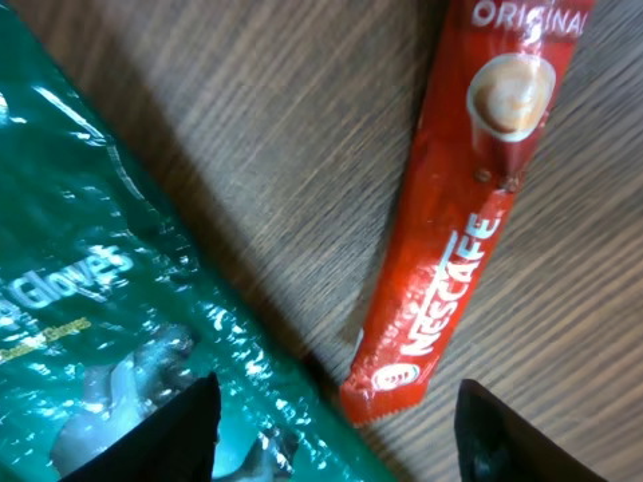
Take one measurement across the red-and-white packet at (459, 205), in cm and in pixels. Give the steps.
Real size ≈ 2.5 cm
Opposite edges: (405, 183), (504, 224)
Size in the image = √((504 - 405)² + (224 - 183)²) = 107 px
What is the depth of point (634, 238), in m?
0.121
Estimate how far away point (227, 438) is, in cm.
14.1
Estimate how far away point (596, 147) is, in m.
0.107
